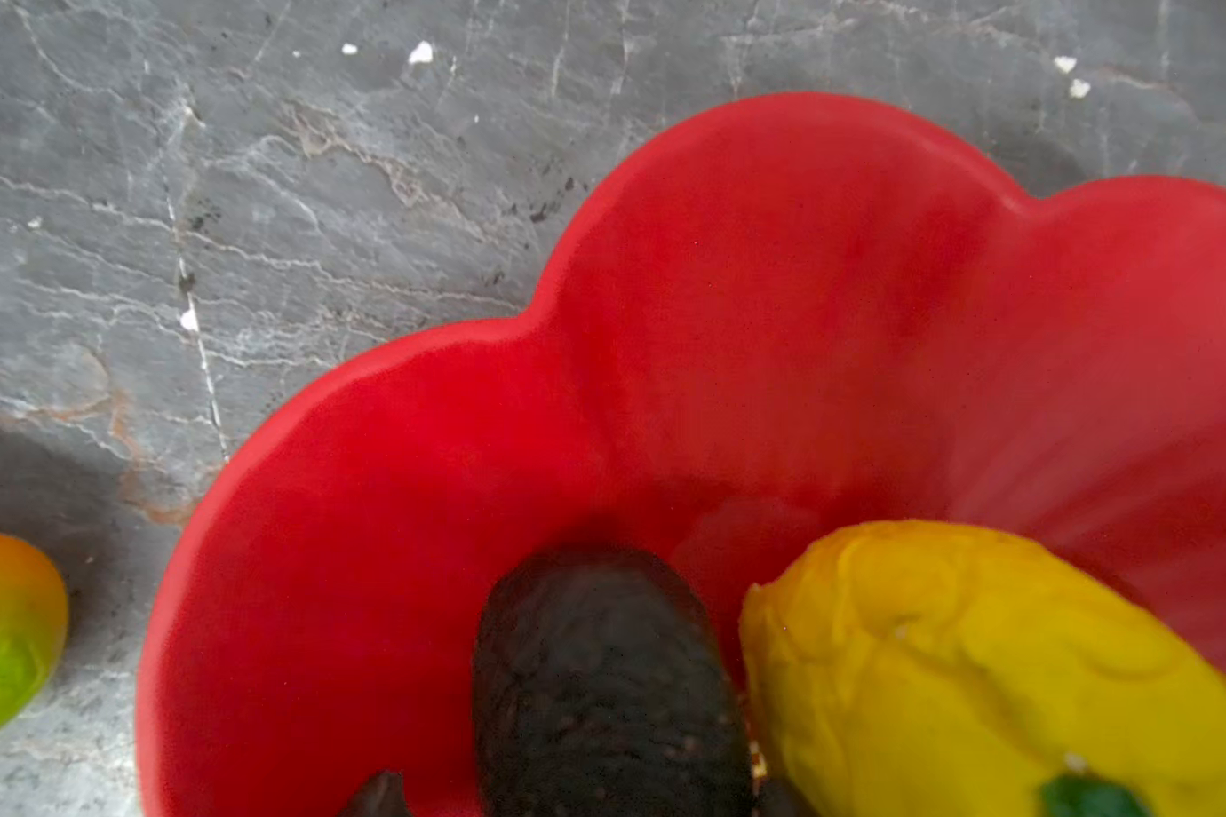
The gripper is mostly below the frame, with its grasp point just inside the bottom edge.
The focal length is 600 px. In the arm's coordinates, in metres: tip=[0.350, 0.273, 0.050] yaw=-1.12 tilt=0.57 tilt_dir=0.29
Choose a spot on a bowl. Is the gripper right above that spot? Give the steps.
Bowl: pixel (822, 336)
Spot straight below the gripper: (588, 795)
Offset right in the image ≈ 0.048 m
Offset up in the image ≈ 0.074 m
Image right, in the arm's axes = (cos(yaw), sin(yaw)) = (cos(-1.12), sin(-1.12)) = (0.436, -0.900)
Image up, in the arm's axes = (-sin(yaw), cos(yaw)) = (0.900, 0.436)
Move = offset right · image right + offset up · image up = 0.048 · (0.436, -0.900) + 0.074 · (0.900, 0.436) = (0.088, -0.011) m
Goal = tip + move = (0.350, 0.273) + (0.088, -0.011) = (0.438, 0.262) m
Distance to move = √(0.088² + (-0.011)²) = 0.089 m
Lined up (within 0.02 m)? 0.089 ≥ 0.02, so no
